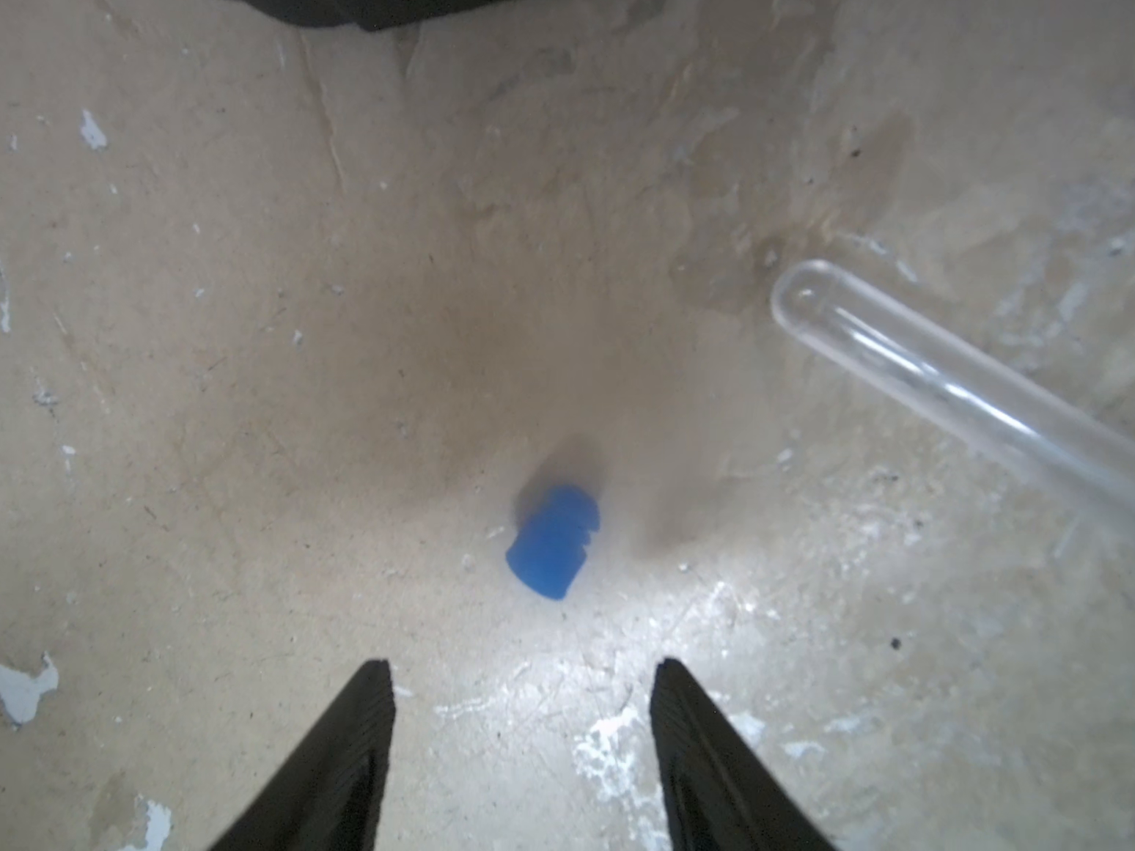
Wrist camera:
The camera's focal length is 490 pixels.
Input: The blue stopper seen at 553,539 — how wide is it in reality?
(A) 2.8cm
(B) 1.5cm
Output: (B) 1.5cm
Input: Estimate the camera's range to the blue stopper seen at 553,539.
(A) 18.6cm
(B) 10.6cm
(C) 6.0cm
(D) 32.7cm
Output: (B) 10.6cm
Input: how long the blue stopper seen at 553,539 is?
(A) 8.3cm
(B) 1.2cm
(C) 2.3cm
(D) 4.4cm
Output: (C) 2.3cm
